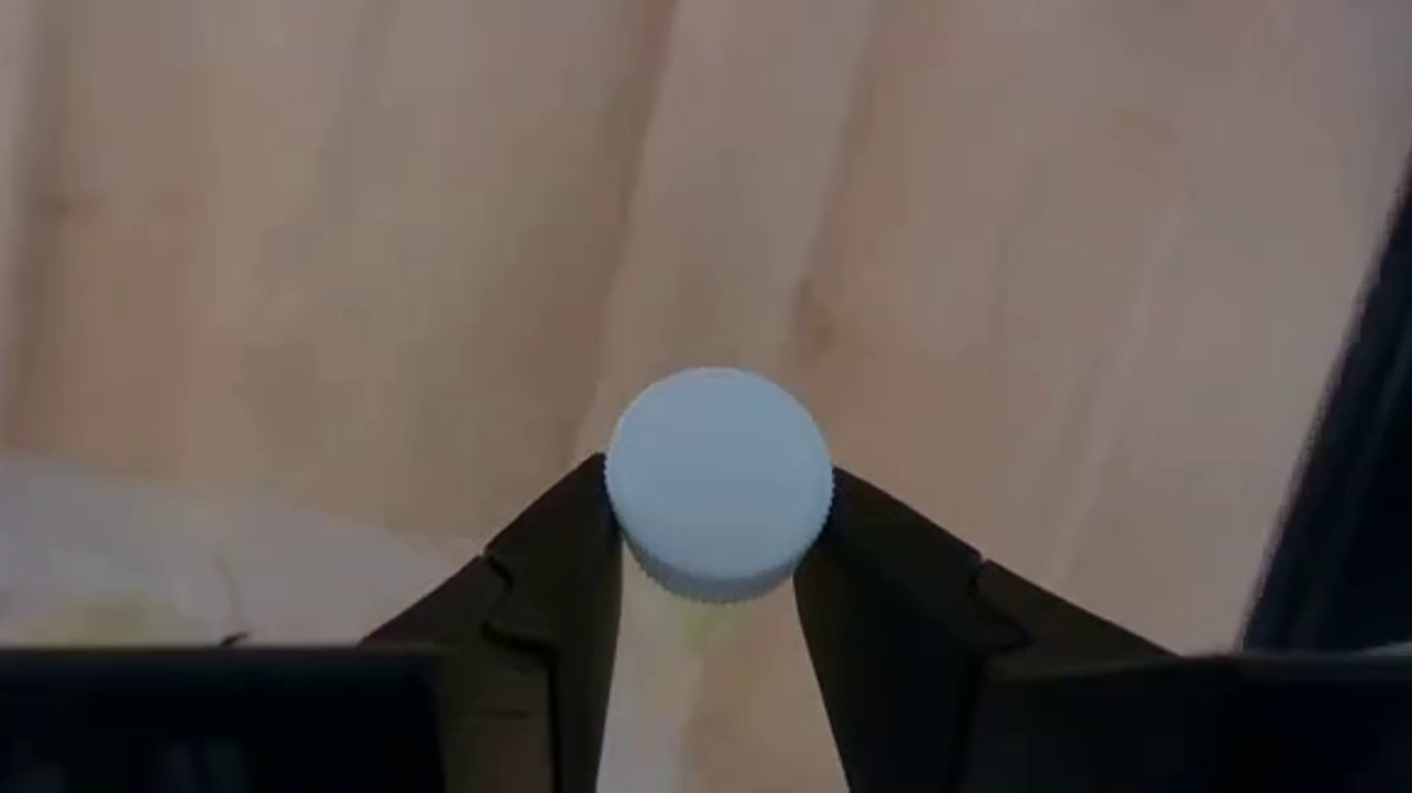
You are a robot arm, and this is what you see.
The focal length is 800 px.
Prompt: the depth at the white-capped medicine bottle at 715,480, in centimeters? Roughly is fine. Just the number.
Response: 9

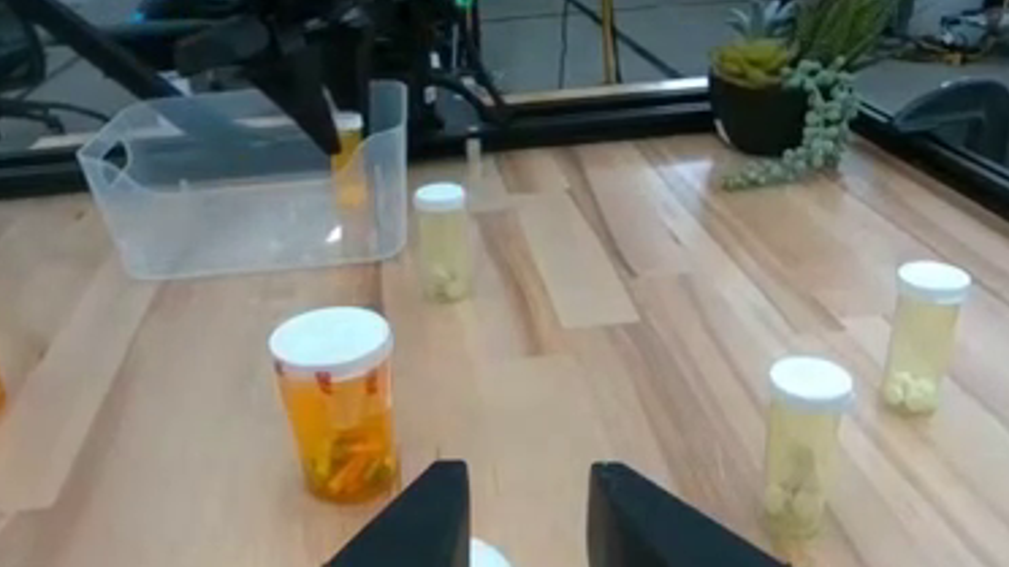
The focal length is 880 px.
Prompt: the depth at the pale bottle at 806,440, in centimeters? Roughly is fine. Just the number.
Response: 30

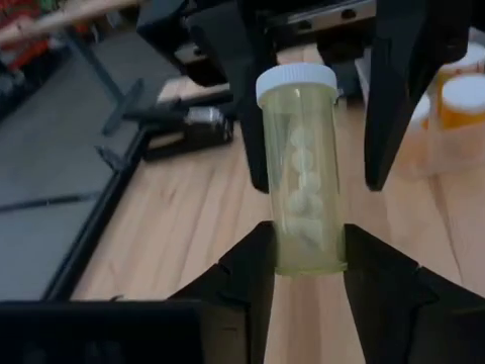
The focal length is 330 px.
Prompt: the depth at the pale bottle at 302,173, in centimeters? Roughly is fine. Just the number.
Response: 10

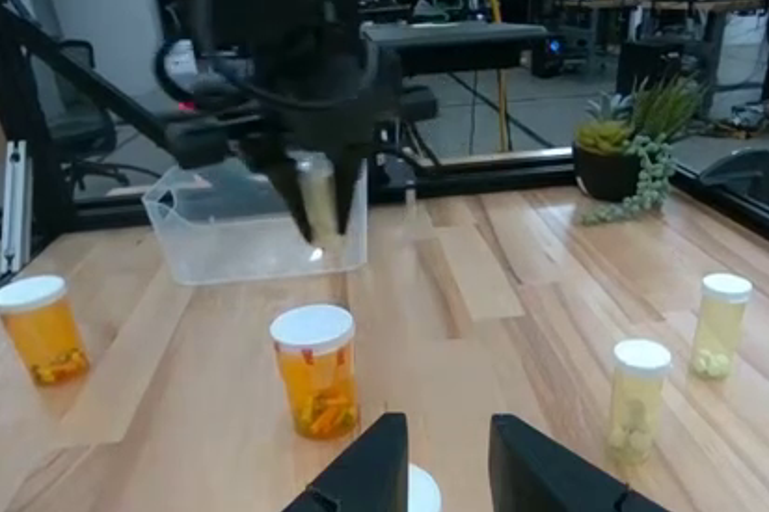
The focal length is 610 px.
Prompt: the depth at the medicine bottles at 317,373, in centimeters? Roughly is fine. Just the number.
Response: 32

